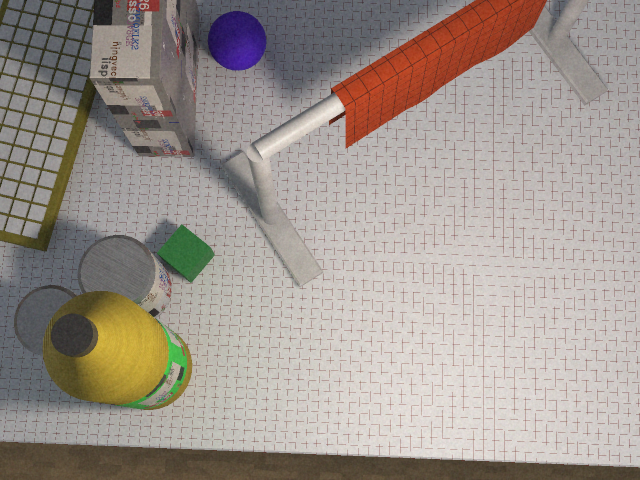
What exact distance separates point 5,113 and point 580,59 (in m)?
0.638

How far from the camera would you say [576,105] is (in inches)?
39.79

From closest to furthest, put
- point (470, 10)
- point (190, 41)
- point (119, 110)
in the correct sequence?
point (470, 10), point (119, 110), point (190, 41)

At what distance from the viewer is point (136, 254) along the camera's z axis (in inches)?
33.87

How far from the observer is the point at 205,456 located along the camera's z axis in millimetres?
1653

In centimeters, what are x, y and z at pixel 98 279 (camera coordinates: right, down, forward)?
(-20.9, 3.7, 85.5)

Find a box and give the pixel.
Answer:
[148,71]

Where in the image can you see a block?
[186,253]

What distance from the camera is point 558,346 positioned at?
95.3cm

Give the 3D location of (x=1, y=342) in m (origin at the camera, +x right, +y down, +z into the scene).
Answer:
(-0.335, 0.108, 0.952)

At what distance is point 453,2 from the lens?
3.401 ft

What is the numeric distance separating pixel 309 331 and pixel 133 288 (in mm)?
200

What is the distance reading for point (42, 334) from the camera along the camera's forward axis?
832mm

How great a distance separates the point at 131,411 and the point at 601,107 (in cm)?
60.9

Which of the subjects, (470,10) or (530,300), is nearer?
(470,10)

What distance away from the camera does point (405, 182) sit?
39.01 inches

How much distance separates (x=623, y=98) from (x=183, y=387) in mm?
577

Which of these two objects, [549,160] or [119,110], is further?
[549,160]

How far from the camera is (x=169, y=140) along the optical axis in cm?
94.1
